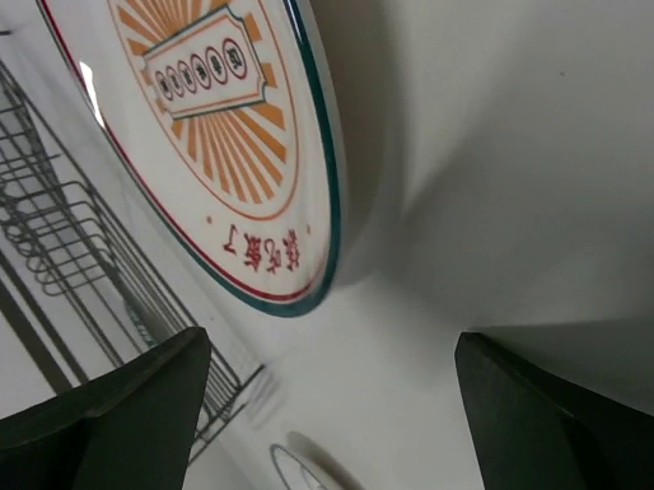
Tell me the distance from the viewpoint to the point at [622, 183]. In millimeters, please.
Roughly 85 mm
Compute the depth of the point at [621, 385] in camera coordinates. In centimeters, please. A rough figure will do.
Roughly 11 cm
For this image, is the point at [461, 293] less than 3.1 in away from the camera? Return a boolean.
False
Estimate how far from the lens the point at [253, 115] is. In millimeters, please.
Roughly 167 mm
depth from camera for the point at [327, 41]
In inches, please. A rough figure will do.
Roughly 5 in
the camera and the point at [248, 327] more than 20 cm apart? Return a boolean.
True
